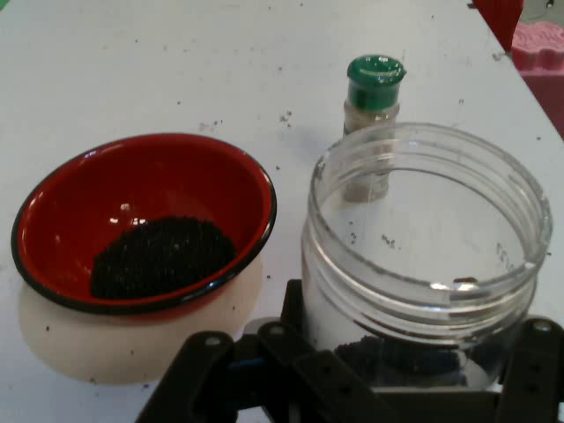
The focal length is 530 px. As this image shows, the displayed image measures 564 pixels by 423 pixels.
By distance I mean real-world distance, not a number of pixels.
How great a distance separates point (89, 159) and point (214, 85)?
20.9 centimetres

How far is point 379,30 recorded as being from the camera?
0.611 metres

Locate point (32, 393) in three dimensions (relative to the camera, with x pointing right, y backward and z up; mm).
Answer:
(-142, -305, -103)

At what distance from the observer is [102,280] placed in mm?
350

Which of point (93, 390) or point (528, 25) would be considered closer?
point (93, 390)

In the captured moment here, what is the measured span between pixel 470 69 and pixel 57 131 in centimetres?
40.3

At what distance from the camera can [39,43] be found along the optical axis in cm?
61.5

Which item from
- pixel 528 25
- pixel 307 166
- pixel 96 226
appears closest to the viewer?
pixel 96 226

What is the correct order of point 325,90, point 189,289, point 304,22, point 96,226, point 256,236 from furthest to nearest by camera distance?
point 304,22, point 325,90, point 96,226, point 256,236, point 189,289

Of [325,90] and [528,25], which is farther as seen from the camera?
[528,25]

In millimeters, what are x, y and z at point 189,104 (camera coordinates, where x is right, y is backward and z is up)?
(-89, -516, 104)

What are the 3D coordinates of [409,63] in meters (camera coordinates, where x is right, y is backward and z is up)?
(0.132, -0.556, 0.155)

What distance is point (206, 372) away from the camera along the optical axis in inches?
4.80

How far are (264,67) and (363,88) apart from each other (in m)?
0.238

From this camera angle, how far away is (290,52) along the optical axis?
58.3 cm

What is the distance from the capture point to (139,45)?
1.984 ft

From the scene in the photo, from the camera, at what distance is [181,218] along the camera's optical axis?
387 millimetres

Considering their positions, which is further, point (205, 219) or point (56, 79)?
point (56, 79)

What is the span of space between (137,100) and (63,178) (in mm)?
195

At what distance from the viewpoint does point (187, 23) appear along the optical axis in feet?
2.102

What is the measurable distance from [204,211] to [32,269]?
0.125 metres

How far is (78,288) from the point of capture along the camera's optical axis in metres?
0.334

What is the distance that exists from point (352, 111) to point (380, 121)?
2.0 cm
